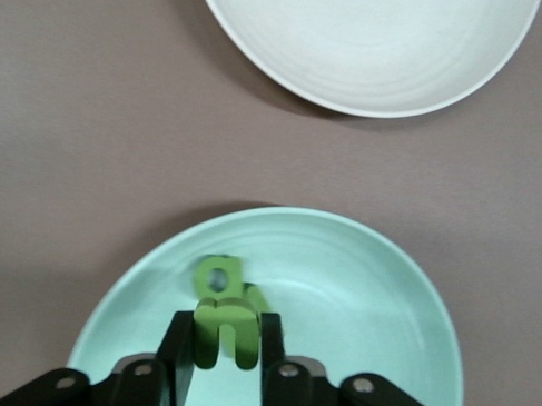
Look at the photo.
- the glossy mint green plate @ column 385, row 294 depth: 232mm.
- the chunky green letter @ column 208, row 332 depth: 151mm.
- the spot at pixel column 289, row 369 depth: 120mm.
